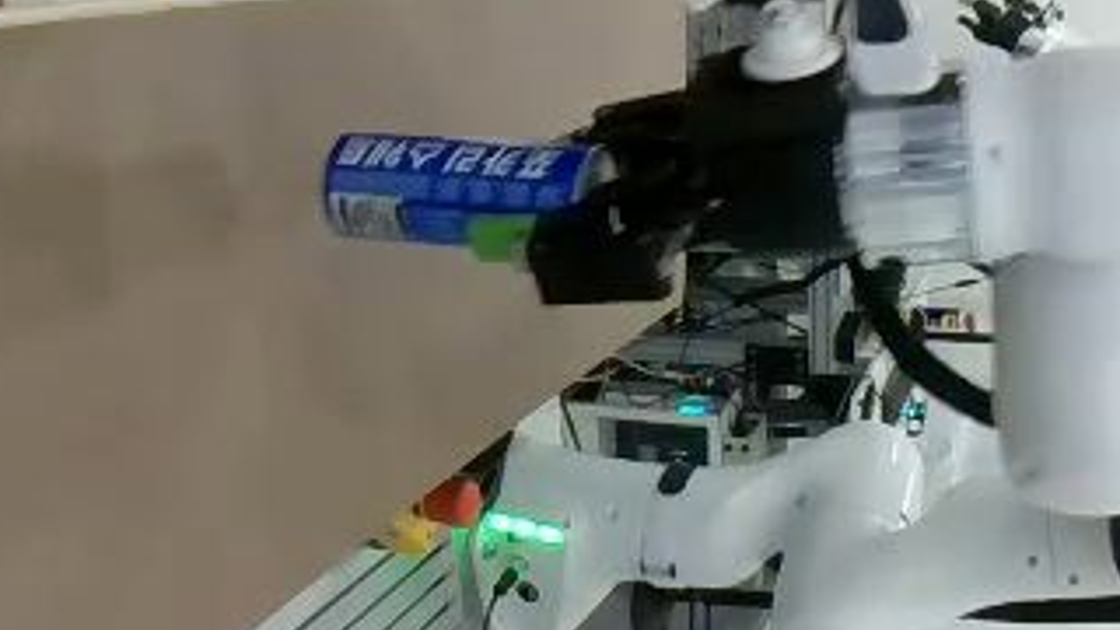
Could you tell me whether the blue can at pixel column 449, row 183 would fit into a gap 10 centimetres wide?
yes
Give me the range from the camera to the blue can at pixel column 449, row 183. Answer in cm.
The camera is 56.0 centimetres from the blue can at pixel column 449, row 183.
